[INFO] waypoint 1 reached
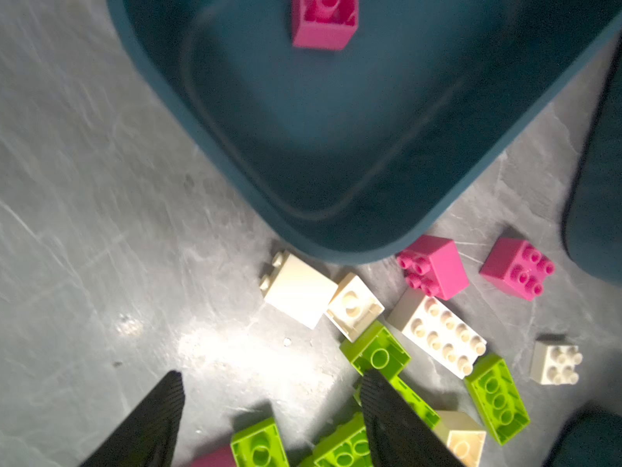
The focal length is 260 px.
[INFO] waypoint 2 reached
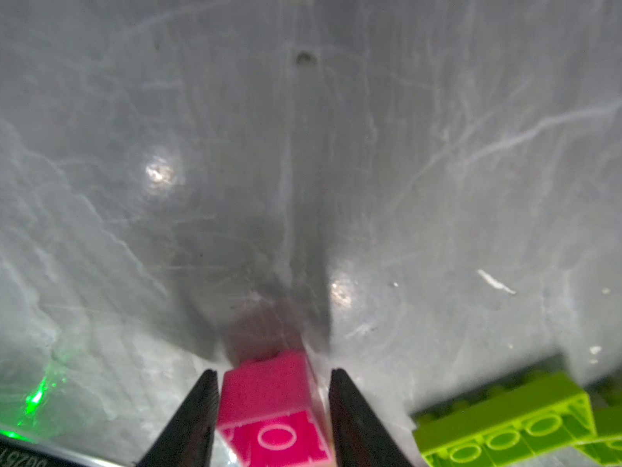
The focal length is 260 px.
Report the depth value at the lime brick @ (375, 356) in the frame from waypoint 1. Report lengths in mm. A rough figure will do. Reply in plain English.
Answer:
Approximately 184 mm.
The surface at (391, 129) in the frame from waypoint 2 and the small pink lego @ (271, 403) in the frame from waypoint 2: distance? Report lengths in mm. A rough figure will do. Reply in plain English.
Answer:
Around 82 mm, point to point.
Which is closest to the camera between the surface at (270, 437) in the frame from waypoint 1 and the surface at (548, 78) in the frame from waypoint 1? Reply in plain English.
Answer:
The surface at (548, 78) in the frame from waypoint 1, I think.
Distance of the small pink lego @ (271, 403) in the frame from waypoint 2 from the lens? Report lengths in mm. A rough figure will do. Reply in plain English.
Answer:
It's about 80 mm away.
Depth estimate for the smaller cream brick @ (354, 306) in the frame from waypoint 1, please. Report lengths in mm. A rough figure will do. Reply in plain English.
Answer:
That's 185 mm.
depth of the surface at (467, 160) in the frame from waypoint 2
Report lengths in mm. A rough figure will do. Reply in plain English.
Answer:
The depth is 77 mm.
